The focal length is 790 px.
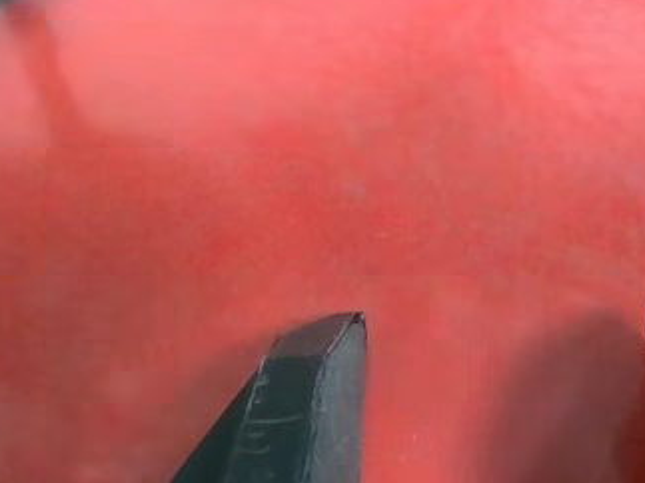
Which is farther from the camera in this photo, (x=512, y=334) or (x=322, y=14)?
(x=322, y=14)

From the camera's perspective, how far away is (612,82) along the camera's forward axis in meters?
0.15

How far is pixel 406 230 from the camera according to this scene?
127 millimetres

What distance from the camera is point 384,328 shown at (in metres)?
0.12

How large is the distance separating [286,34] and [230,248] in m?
0.05

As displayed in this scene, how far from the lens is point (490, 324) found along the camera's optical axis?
0.12m

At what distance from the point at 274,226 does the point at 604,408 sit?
5.7 centimetres

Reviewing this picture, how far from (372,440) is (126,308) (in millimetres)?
40

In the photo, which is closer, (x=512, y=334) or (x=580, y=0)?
(x=512, y=334)

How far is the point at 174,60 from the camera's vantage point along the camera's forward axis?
150 mm

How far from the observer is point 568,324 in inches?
4.57

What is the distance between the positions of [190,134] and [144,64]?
0.064 ft

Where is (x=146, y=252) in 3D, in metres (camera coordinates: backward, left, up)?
(-0.124, 0.026, -0.002)

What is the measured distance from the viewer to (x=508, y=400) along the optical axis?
0.11 metres

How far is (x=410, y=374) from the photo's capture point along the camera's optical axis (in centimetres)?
11.0

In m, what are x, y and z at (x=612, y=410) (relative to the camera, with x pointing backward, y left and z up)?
(-0.104, -0.040, -0.023)

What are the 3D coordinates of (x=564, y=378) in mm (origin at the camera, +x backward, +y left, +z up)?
(-110, -35, -20)

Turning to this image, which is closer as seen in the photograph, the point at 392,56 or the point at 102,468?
the point at 102,468

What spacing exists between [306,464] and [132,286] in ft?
0.20

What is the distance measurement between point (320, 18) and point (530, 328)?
7.8 cm

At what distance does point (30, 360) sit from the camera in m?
0.11
